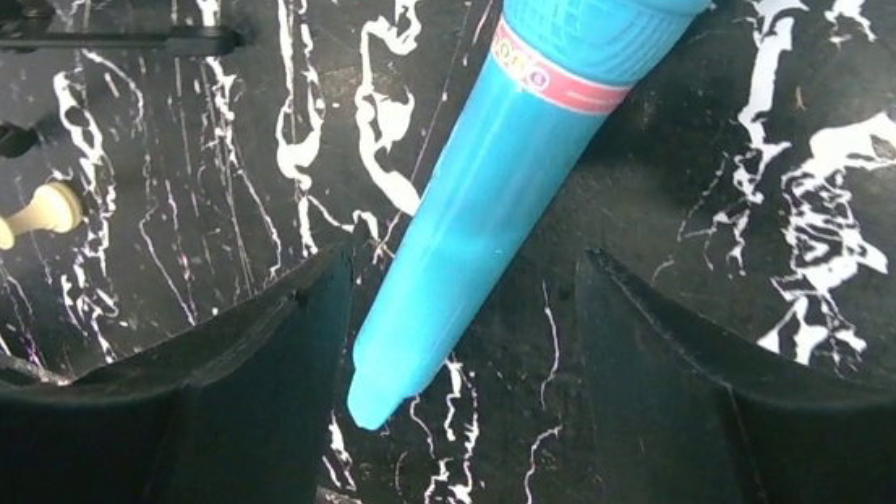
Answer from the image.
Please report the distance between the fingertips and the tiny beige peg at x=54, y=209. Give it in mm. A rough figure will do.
259 millimetres

